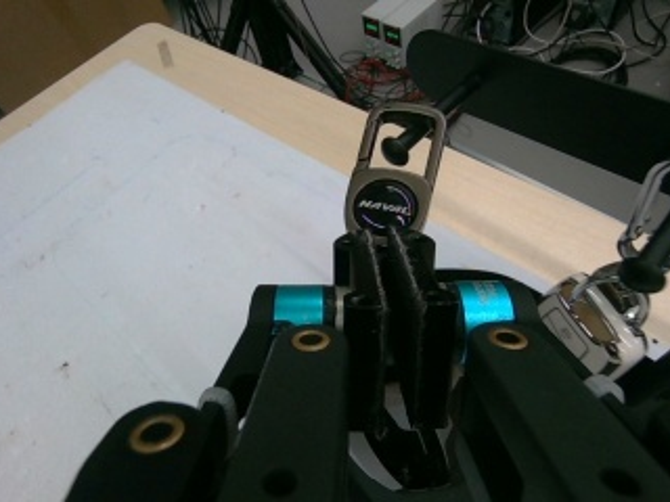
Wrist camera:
<question>the depth at the surface at [109, 270], in inches? Use a full sentence.</question>
<answer>Looking through the camera, the surface at [109, 270] is about 14.1 in away.</answer>
<question>The shiny metal fob located at [593, 321] vs the surface at [472, 431]: is the first one nearer the camera? Answer yes or no.</question>
<answer>no</answer>
<question>Please determine how far apart the shiny metal fob located at [593, 321] and the surface at [262, 95] are. Use inches. Use a full sentence.</question>
<answer>As the crow flies, the shiny metal fob located at [593, 321] to the surface at [262, 95] is 16.1 in.</answer>
<question>Along the viewing direction, how far away is the surface at [86, 373], in inches? Use a full sentence.</question>
<answer>In camera coordinates, the surface at [86, 373] has a depth of 12.3 in.</answer>
